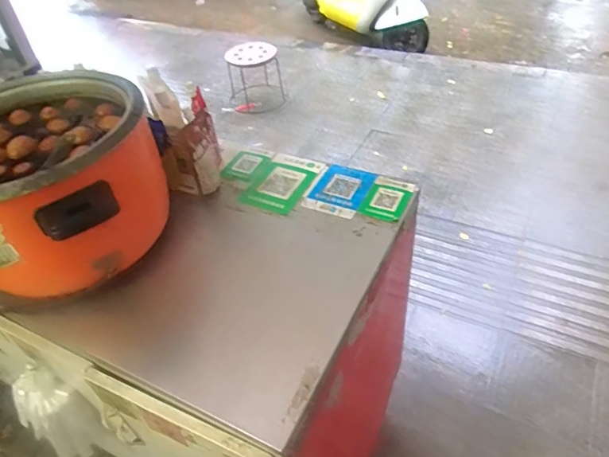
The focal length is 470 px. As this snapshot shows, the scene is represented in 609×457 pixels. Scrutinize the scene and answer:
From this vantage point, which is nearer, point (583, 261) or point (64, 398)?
point (64, 398)

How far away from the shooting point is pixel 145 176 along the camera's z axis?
0.82 meters

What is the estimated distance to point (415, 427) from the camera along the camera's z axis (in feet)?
4.88

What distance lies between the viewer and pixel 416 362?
5.344ft

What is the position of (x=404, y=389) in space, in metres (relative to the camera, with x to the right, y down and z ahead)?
(0.338, 0.545, 1.584)

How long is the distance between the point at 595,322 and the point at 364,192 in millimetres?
1281

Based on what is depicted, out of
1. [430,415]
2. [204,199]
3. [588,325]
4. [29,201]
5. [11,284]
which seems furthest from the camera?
[588,325]

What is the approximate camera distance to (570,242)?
6.659ft

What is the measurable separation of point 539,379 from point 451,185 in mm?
1083

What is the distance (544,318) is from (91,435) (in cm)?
157.0

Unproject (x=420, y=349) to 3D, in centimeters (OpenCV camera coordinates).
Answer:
(41.1, 43.1, 166.5)

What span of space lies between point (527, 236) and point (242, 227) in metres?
1.60

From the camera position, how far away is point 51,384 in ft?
2.95

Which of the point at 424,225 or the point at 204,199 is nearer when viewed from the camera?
the point at 204,199

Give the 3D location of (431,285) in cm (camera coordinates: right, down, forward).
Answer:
(51.4, 23.0, 189.7)

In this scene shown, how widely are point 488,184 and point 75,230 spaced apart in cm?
212.9

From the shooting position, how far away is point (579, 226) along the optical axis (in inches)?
82.26

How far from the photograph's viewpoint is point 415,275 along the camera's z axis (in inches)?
75.84

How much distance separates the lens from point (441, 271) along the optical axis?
1.96m

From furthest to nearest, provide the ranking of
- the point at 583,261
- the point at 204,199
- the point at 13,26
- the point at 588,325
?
the point at 583,261 > the point at 588,325 > the point at 13,26 > the point at 204,199

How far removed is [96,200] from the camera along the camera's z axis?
66.8cm

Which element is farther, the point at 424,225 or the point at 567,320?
the point at 424,225

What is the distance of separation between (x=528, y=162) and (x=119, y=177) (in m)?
2.29
